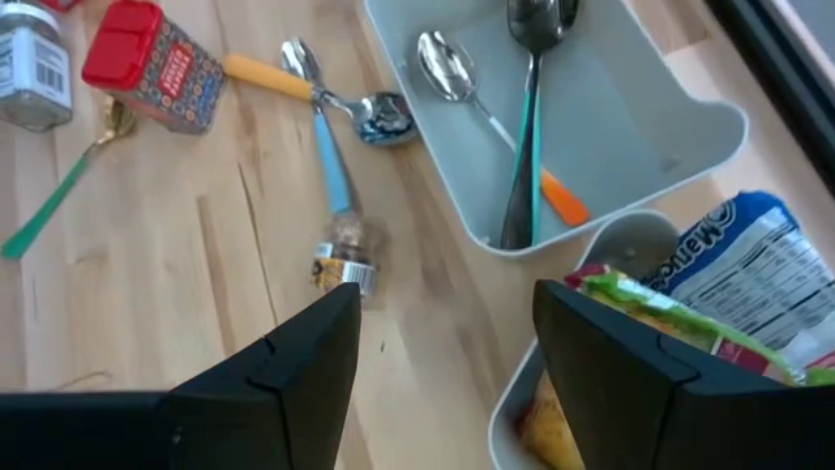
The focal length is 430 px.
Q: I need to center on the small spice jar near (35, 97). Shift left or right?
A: left
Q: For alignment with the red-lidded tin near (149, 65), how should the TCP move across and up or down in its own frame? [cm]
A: left 19.5 cm; up 6.1 cm
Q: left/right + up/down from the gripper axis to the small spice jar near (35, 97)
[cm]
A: left 34.0 cm; up 3.7 cm
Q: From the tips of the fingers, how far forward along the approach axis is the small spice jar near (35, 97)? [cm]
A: 28.6 cm
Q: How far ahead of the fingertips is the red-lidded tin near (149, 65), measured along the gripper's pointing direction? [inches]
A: 8.5 in
